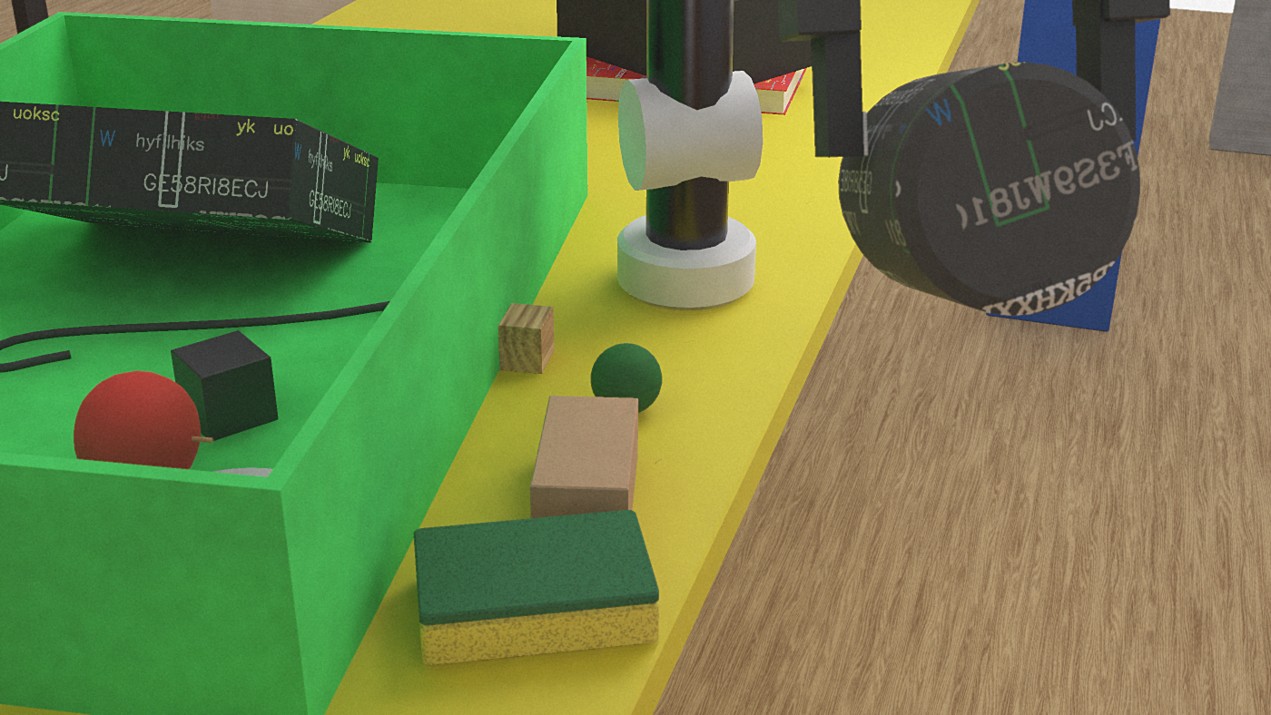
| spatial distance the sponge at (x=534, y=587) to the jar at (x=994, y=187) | 26.7 cm |
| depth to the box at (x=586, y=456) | 74.8 cm |
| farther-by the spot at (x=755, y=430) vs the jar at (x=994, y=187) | 30.7 cm |
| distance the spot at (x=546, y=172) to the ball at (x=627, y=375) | 21.3 cm |
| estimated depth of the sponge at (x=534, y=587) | 66.6 cm |
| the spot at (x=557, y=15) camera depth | 139.5 cm |
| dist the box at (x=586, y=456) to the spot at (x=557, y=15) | 74.2 cm |
